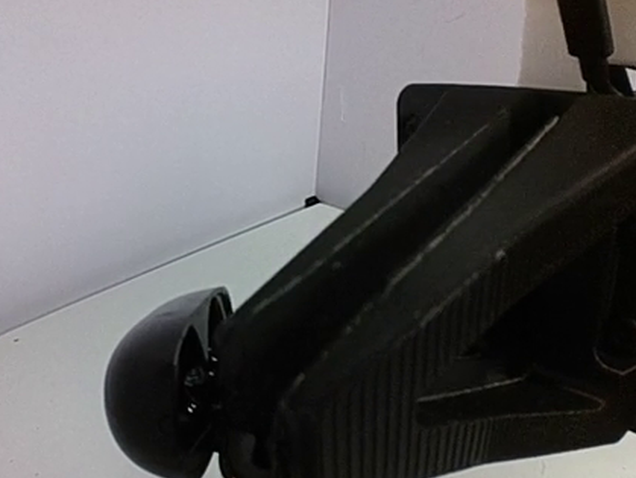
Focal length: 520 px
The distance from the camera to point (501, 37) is seventy-three centimetres.
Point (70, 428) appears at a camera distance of forty-one centimetres.
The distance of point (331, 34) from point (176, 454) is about ninety-three centimetres.
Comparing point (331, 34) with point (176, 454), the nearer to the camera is point (176, 454).
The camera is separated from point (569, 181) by six centimetres.
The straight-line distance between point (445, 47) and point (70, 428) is seventy-five centimetres.
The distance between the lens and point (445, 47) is seventy-nine centimetres.
